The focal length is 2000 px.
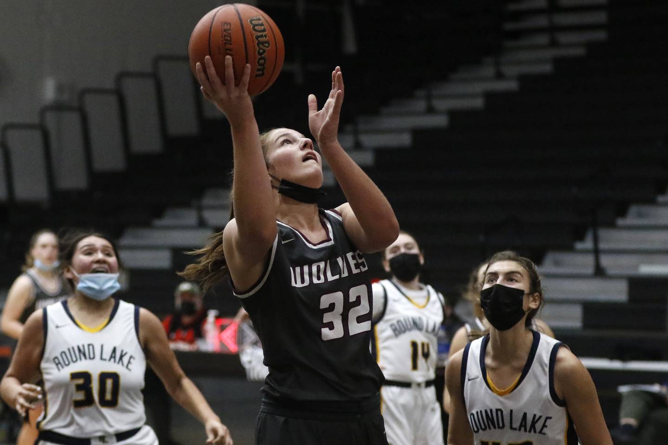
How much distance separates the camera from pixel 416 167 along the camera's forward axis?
2327 centimetres

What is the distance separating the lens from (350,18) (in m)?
27.9

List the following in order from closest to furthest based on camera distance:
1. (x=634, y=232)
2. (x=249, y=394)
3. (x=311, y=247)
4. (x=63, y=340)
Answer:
(x=311, y=247) < (x=63, y=340) < (x=249, y=394) < (x=634, y=232)

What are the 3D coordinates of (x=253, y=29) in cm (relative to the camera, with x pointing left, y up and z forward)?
(25, 60, 623)

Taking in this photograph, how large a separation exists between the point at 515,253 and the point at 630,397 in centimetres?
586

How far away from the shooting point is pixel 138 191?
26.1 meters

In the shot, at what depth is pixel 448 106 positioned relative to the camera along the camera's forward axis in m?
25.1

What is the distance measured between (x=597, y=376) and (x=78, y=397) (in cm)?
687

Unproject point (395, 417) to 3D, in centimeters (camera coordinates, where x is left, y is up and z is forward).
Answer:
(-37, -119, 1221)

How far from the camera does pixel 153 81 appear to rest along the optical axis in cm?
2733

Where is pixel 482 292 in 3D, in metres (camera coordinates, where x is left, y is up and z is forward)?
(-0.56, -0.26, 7.49)

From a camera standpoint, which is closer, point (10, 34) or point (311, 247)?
point (311, 247)

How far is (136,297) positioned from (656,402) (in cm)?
994

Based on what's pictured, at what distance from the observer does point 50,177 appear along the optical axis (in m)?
25.1

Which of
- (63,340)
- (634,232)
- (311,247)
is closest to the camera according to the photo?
(311,247)

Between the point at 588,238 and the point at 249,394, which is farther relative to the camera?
the point at 588,238

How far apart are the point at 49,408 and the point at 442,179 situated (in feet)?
46.2

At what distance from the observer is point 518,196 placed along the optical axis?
2113cm

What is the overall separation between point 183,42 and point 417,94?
3.54 metres

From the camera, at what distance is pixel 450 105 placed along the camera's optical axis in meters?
25.0

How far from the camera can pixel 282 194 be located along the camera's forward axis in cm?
639

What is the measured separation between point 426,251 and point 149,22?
755 cm

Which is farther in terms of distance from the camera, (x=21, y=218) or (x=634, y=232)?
(x=21, y=218)
